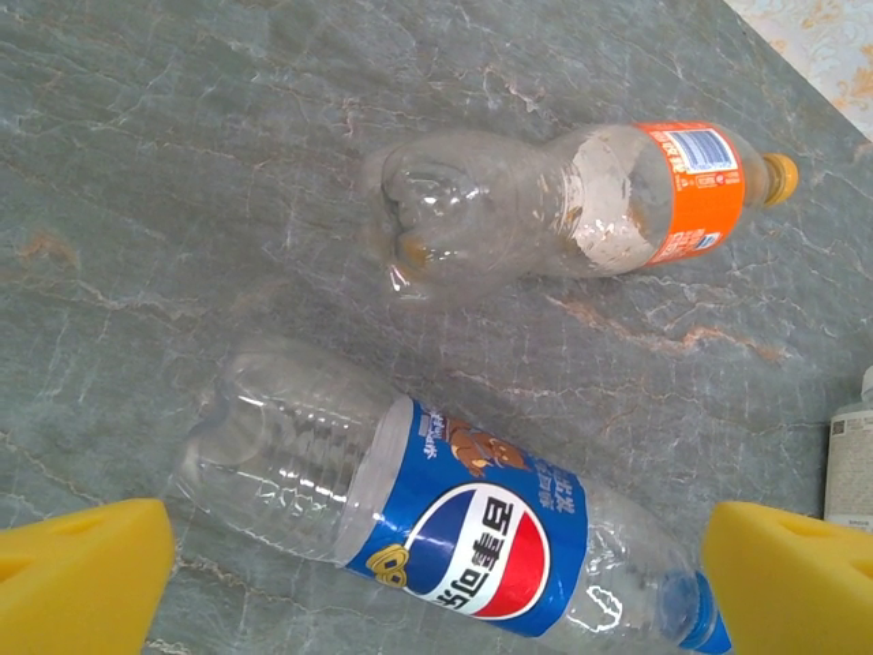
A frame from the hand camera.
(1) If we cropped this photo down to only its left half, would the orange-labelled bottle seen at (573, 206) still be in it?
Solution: No.
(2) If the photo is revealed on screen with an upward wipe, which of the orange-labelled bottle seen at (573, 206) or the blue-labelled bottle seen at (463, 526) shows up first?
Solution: The blue-labelled bottle.
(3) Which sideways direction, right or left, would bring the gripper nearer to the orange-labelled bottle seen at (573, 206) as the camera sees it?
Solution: Right.
